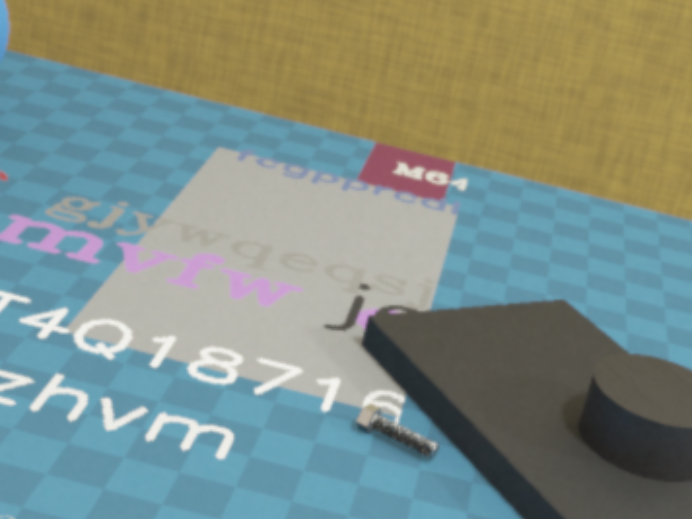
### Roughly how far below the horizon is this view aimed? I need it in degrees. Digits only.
25

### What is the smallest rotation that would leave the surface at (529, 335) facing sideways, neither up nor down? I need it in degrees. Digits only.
90

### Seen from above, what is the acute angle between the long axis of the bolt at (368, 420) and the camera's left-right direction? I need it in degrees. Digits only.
33

